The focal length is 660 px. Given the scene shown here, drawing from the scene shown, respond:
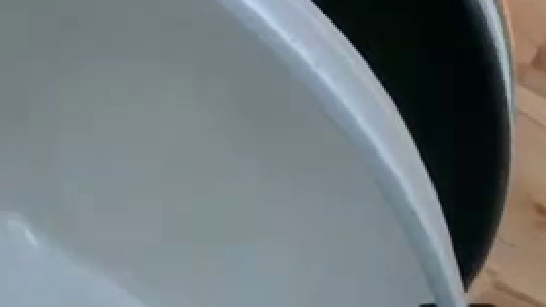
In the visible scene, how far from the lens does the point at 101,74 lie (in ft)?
0.43

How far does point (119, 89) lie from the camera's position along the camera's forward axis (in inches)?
5.23

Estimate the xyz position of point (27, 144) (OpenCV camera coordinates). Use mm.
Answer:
(-49, -1, 148)

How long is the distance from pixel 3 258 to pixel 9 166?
0.072ft

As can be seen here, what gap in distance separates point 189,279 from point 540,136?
8.09 inches

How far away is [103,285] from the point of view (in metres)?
0.16

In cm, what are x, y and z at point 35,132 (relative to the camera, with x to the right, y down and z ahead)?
(-4.6, -0.4, 14.6)

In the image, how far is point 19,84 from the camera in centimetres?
14.0

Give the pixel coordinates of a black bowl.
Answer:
(440, 46)

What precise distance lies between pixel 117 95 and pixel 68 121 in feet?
0.05

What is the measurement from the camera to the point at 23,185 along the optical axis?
154mm

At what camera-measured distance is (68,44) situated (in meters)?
0.13

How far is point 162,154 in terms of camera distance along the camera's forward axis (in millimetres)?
137

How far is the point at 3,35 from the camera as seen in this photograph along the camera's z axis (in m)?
0.13

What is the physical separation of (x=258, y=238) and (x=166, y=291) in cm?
3.0
